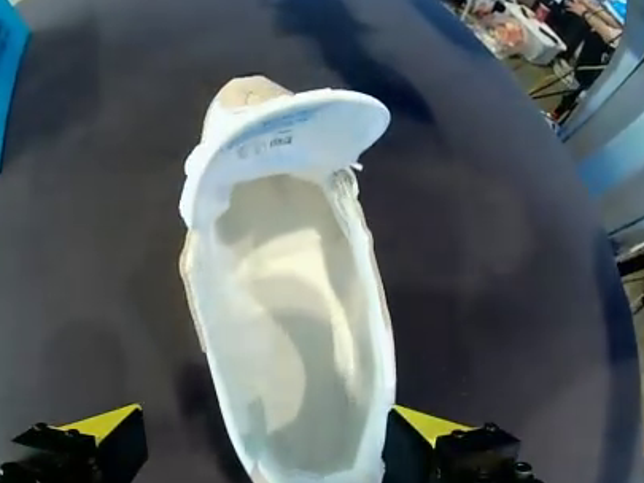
Q1. Estimate depth: point (70, 185). Give it in centimeters.
A1. 24.7 cm

Q2. Find the depth of point (23, 181). Give it in centimeters.
A2. 24.3 cm

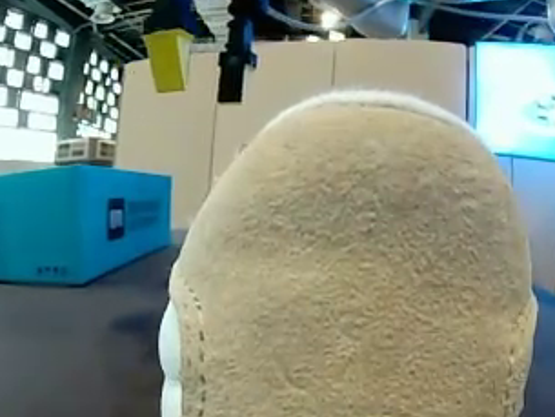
Q3. Estimate depth: point (46, 197). Give it in centimeters.
A3. 40.4 cm

Q4. Find the depth of point (417, 113). Give it in centimeters.
A4. 6.0 cm

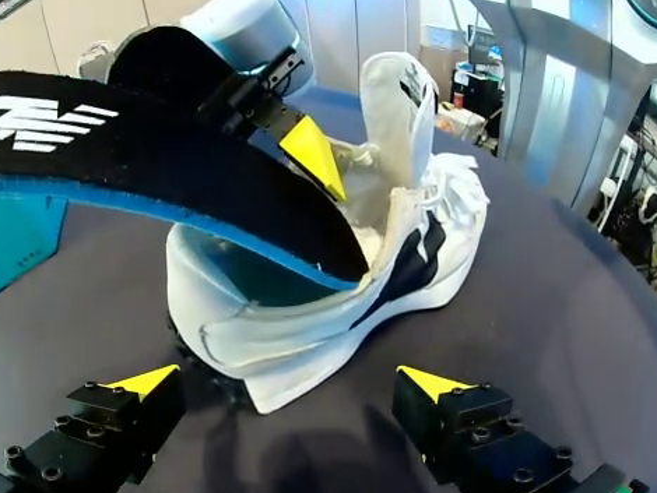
Q5. Estimate depth: the shoe at (404, 268). Give it in centimeters.
A5. 17.5 cm

Q6. Find the depth of point (196, 280). Give it in centimeters.
A6. 10.9 cm

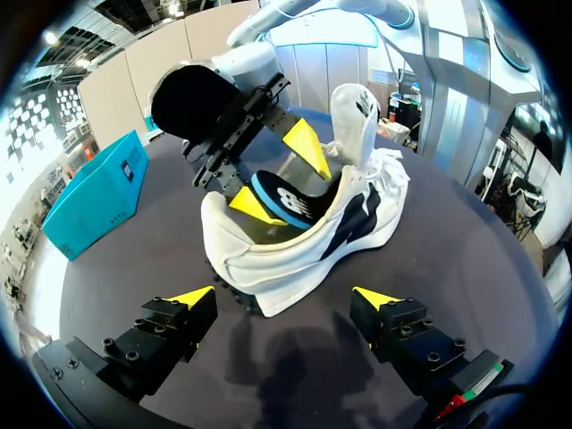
Q7. Estimate depth: the sneaker at (357, 220). Give it in centimeters.
A7. 16.3 cm

Q8. Find the depth of point (393, 145). Give it in centimeters.
A8. 39.4 cm

